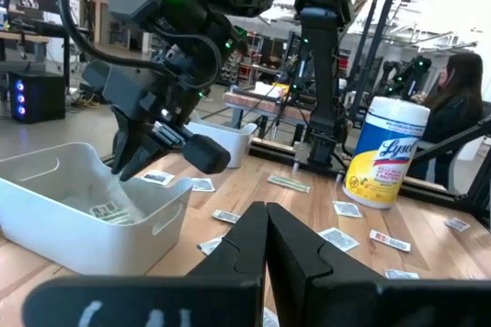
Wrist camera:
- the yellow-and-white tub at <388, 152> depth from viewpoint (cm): 58
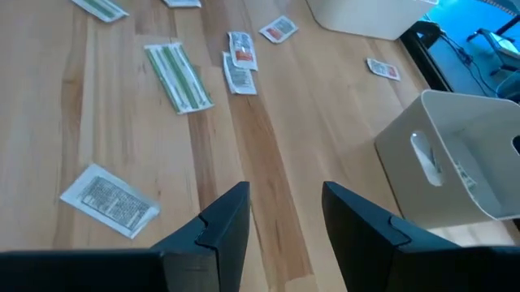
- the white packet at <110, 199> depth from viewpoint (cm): 20
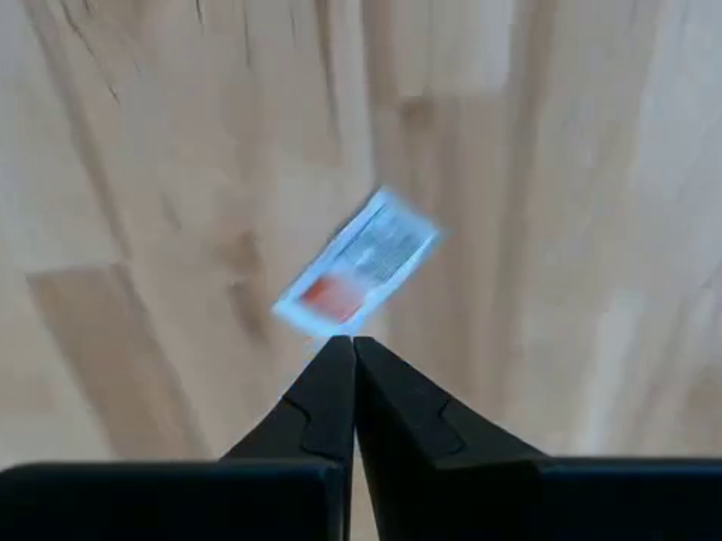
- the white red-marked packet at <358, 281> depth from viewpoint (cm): 18
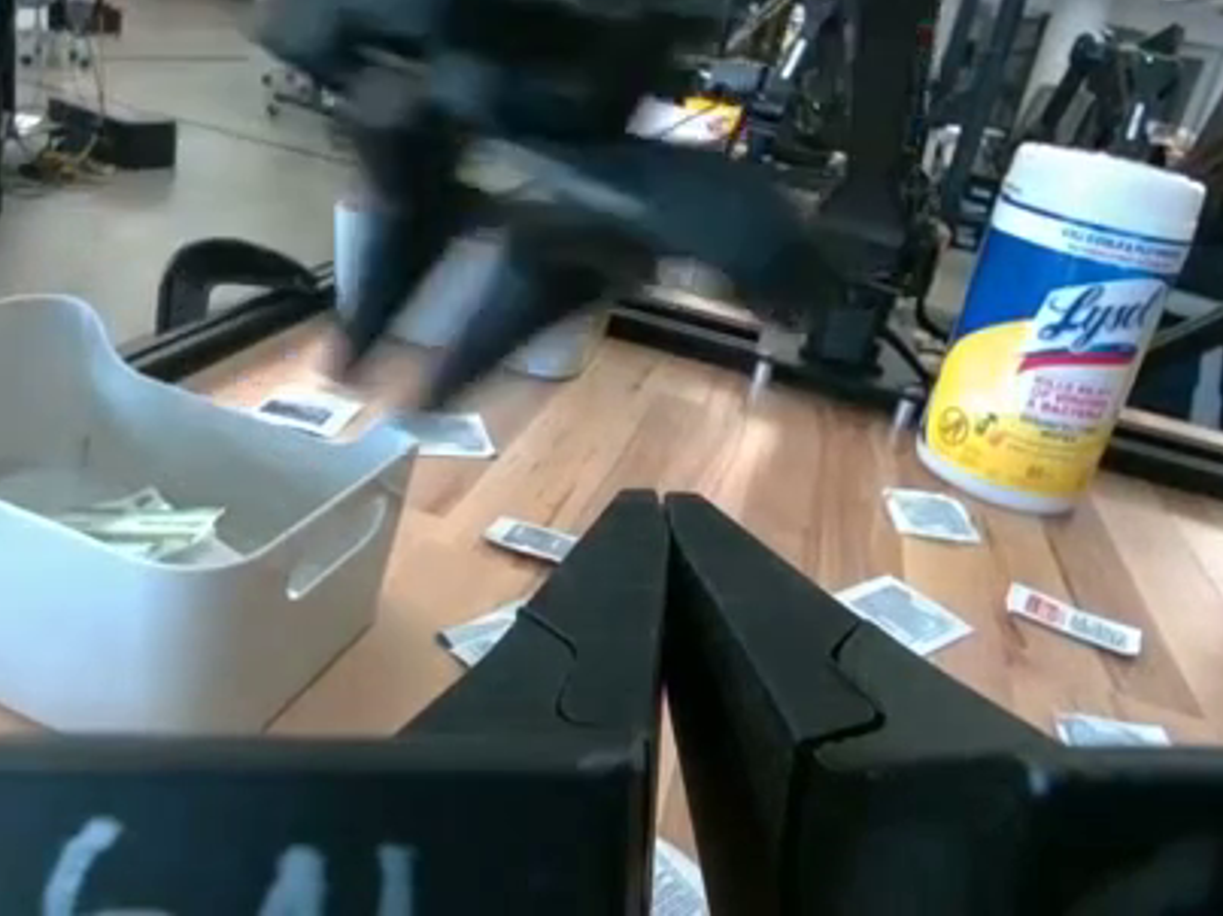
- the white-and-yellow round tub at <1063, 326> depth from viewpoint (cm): 58
